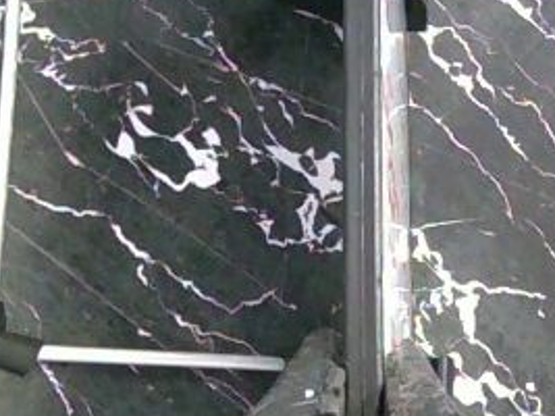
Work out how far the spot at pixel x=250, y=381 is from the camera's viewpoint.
~12.6 in
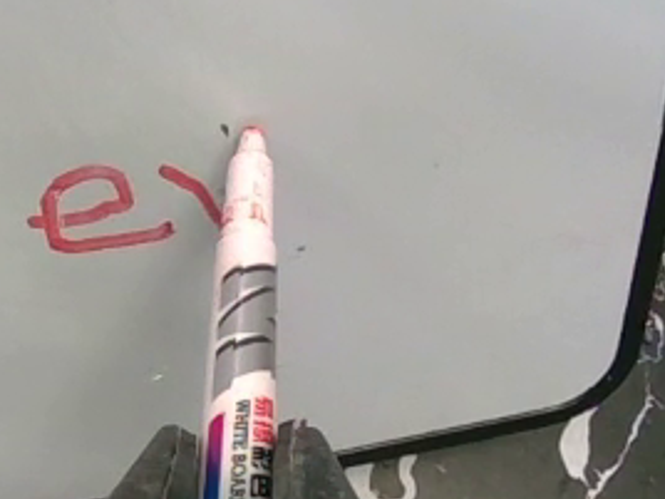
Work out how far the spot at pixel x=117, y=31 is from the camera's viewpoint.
~6.7 in
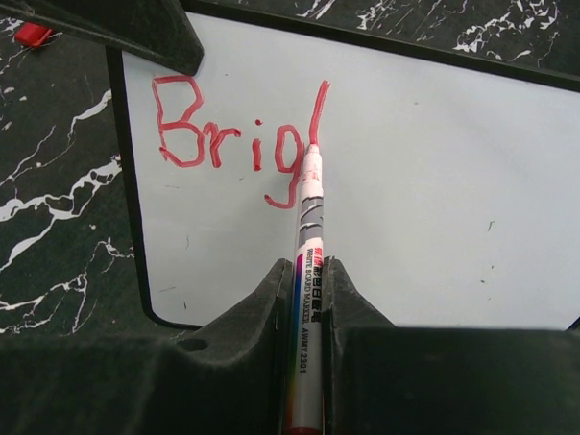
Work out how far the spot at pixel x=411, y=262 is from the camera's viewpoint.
~9.4 in
